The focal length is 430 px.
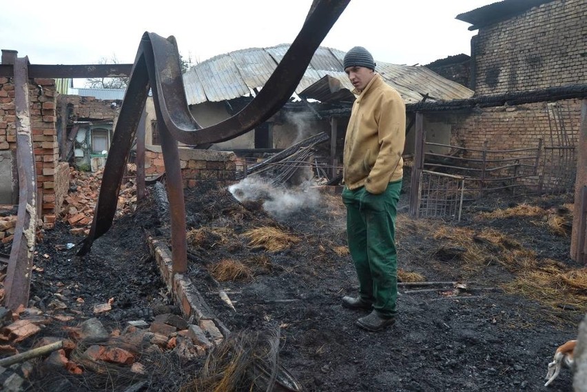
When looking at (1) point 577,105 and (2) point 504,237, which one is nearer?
(2) point 504,237

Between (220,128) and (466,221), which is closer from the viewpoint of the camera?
(220,128)

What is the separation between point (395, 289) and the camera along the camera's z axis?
315 cm

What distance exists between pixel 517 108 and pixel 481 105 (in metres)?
4.08

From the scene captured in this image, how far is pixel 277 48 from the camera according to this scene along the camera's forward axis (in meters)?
20.5

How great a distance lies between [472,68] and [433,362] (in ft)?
51.4

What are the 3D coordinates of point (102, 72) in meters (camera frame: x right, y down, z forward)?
(-2.31, -1.49, 5.14)

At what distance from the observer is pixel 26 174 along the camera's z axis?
143 inches

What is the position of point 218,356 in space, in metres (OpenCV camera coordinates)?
(-0.40, 0.85, 2.27)

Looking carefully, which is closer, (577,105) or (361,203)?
(361,203)

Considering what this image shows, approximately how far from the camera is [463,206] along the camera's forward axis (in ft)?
35.4

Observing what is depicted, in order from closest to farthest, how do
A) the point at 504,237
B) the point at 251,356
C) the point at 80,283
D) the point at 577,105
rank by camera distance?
the point at 251,356
the point at 80,283
the point at 504,237
the point at 577,105

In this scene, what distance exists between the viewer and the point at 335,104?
50.5 feet

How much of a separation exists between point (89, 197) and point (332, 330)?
8.82 metres

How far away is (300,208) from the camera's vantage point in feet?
30.2

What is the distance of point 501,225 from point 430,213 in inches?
56.8

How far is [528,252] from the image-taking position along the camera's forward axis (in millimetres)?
6312

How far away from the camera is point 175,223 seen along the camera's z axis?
152 inches

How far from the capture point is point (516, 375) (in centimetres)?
256

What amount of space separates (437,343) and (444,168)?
12164 millimetres

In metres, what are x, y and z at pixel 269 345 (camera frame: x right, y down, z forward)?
(-0.13, 0.82, 2.33)

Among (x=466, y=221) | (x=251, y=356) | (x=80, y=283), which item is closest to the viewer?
(x=251, y=356)

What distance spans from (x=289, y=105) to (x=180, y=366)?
1430 cm
